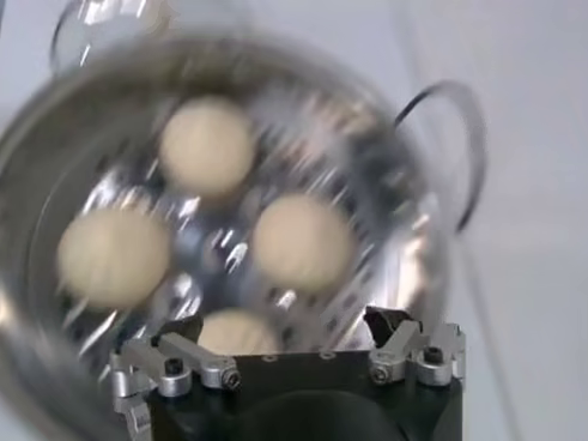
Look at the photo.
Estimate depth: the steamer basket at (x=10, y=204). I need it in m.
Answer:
0.252 m
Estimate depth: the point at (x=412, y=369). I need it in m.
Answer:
0.159 m
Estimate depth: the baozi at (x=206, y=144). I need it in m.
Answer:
0.295 m
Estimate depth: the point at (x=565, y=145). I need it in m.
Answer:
0.648 m
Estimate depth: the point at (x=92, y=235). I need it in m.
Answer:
0.259 m
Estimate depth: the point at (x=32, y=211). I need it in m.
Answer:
0.282 m
